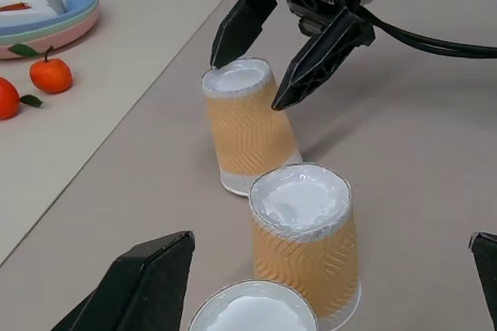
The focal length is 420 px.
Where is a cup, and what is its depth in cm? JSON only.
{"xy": [304, 242], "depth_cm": 20.2}
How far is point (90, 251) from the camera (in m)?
0.31
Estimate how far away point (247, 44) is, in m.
0.31
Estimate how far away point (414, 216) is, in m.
0.31
